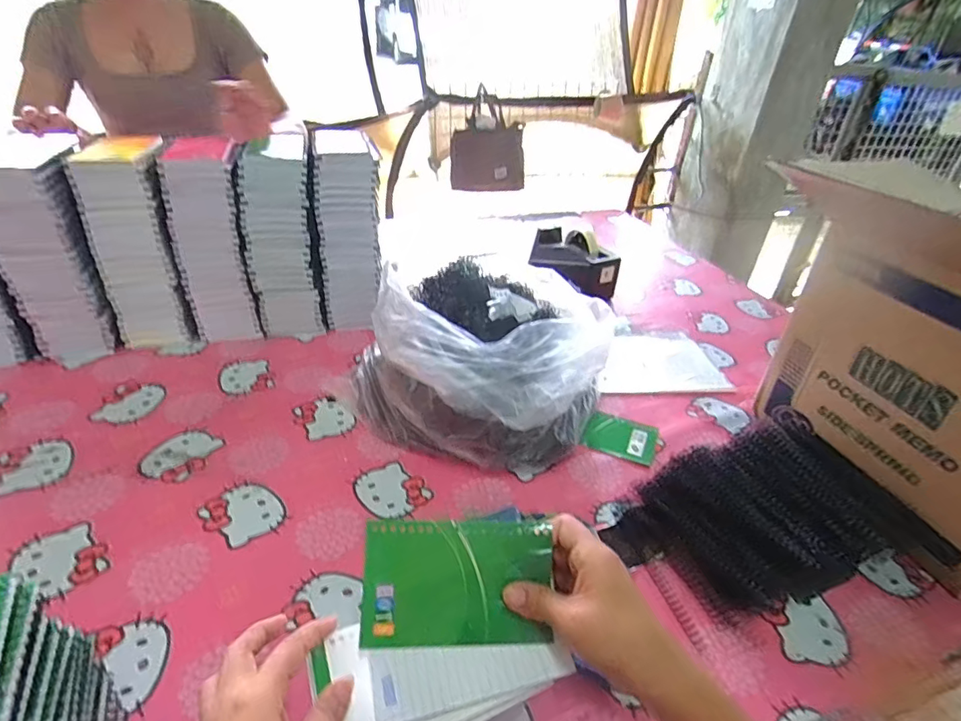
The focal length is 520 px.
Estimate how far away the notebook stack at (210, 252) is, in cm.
79.9
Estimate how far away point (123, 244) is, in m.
0.719
